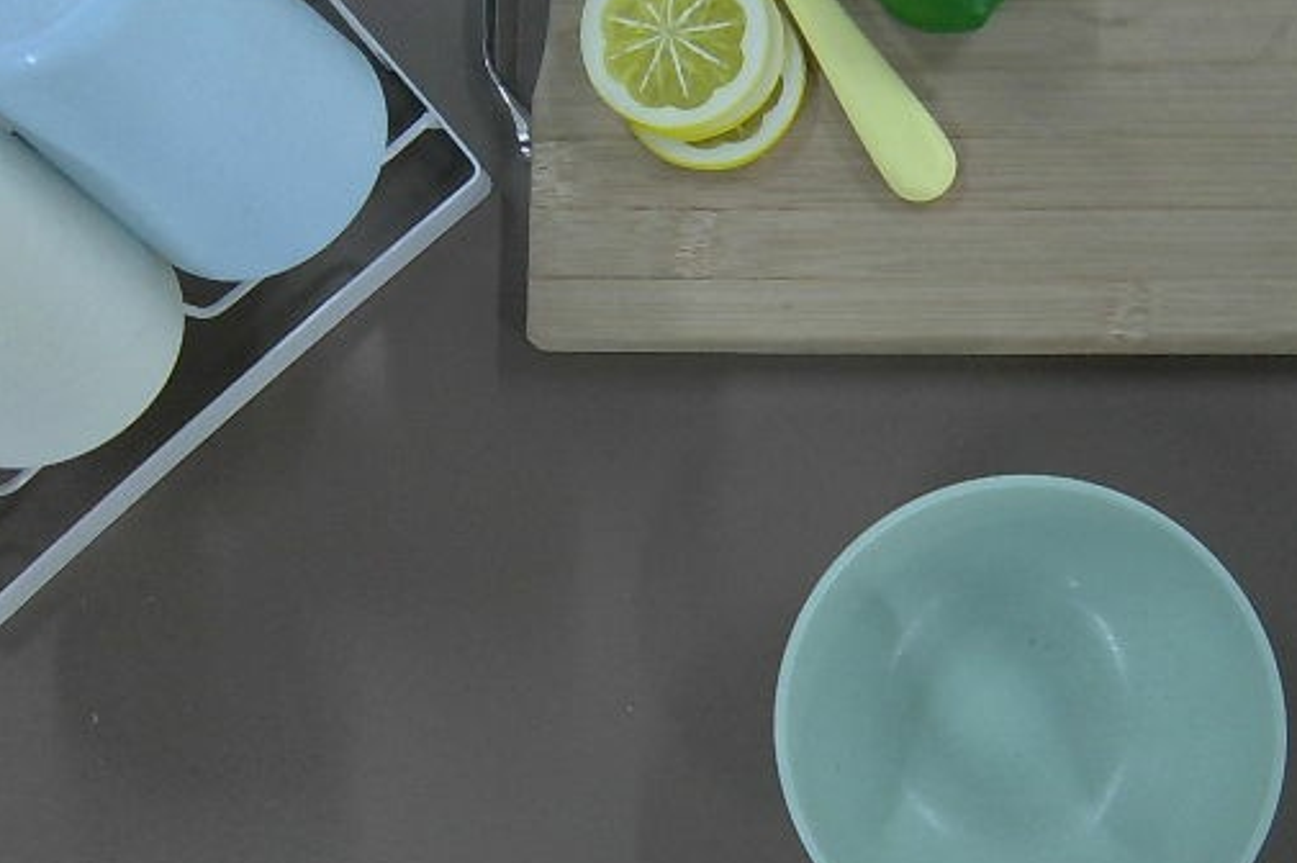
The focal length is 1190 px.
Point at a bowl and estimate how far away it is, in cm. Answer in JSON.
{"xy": [1028, 697], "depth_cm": 37.6}
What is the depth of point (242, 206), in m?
0.29
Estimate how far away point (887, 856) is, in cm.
35.1
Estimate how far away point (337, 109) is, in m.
0.30
